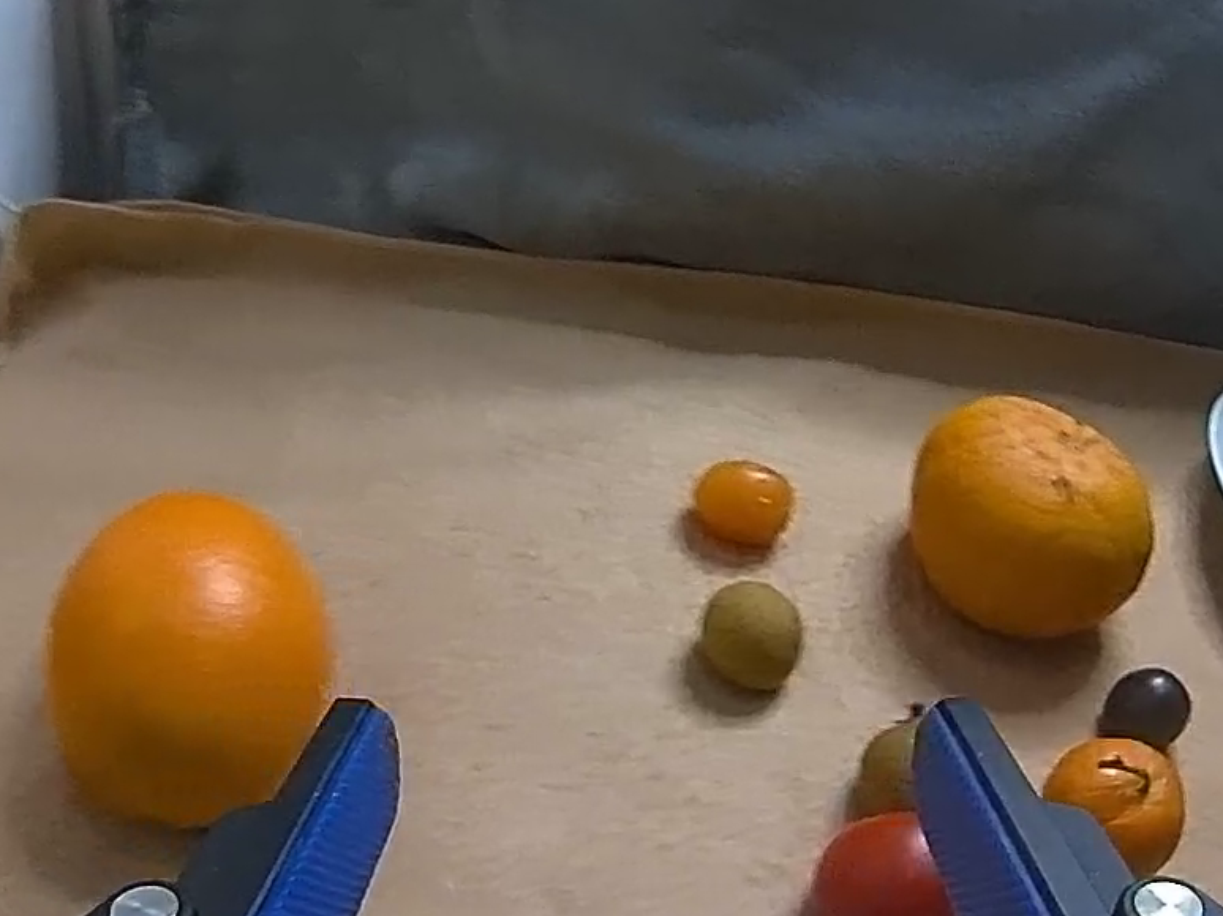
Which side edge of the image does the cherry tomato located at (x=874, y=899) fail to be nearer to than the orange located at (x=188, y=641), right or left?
left
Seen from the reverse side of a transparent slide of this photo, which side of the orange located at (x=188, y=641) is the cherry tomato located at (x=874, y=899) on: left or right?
left
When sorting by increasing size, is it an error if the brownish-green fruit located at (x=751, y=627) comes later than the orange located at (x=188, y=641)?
yes
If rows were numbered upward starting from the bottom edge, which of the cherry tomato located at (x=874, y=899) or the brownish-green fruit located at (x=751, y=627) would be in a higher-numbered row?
the brownish-green fruit
